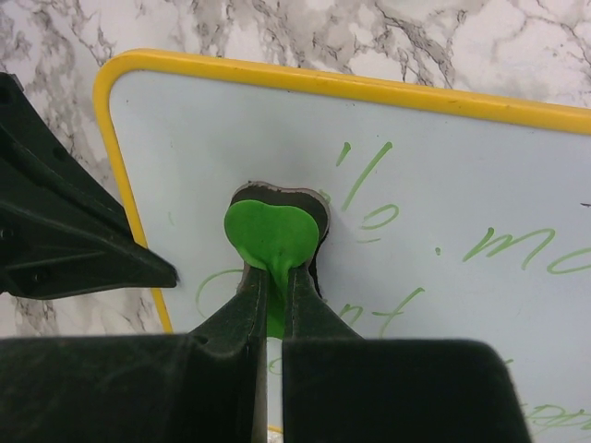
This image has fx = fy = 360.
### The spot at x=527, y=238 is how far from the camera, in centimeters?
13.0 cm

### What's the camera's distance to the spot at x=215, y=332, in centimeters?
8.0 cm

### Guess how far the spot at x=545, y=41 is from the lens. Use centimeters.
32.3 cm

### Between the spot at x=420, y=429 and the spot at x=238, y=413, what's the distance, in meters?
0.039 m

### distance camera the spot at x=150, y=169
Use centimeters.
14.8 cm

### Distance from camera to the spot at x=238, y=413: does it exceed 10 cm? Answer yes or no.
No

